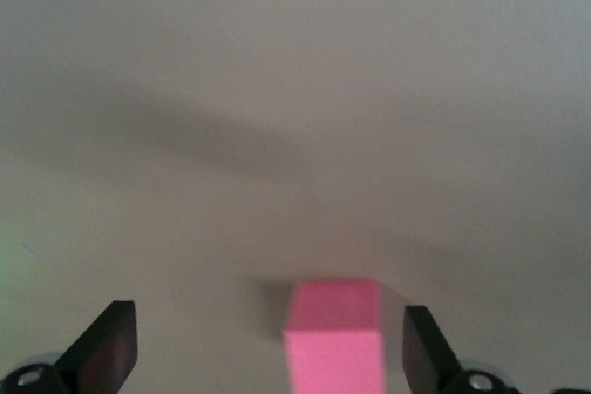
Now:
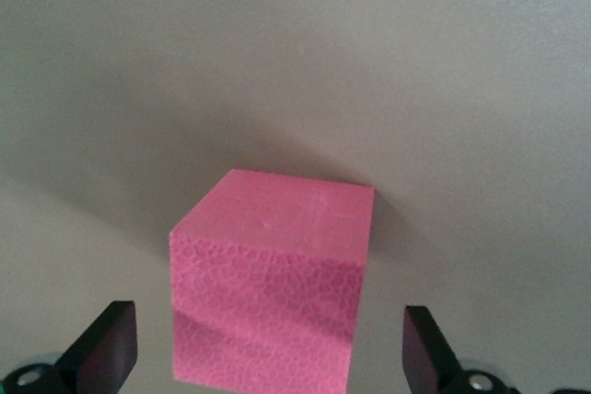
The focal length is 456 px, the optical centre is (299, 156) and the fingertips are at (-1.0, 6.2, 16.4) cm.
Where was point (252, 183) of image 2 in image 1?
[314, 292]
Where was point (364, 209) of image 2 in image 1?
[374, 296]
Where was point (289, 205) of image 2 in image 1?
[335, 302]
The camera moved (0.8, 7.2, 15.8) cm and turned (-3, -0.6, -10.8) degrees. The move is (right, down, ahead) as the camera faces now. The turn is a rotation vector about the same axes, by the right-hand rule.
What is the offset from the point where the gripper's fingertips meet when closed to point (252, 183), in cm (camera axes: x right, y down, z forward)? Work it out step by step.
Match in image 1: (314, 292)
Lens distortion: small
Without the rotation = (314, 292) rotated by (3, 0.6, 10.8) degrees = (295, 267)
Parallax in y = 267 − 183 = 84 px
Pixels from centre = 267 − 156 = 111 px
Depth = (focal length × move down − pixels from centre × move ahead) / parallax = (456 × 7.2 − 111 × 15.8) / 84 = (3283.2 − 1753.8) / 84 = 1529.4 / 84 = 18.2 cm
Right of the camera = (x − centre x) × depth / focal length = (252 − 299) × 18.2 / 456 = -1.9 cm
Down from the camera = (y − centre y) × depth / focal length = (183 − 156) × 18.2 / 456 = 1.1 cm
Offset = (right, down, depth) − fingertips = (-1.9, 1.1, 18.2) − (-1.0, 6.2, 16.4) = (-0.9, -5.1, 1.8) cm
Would closing now pinch that exact spot? no
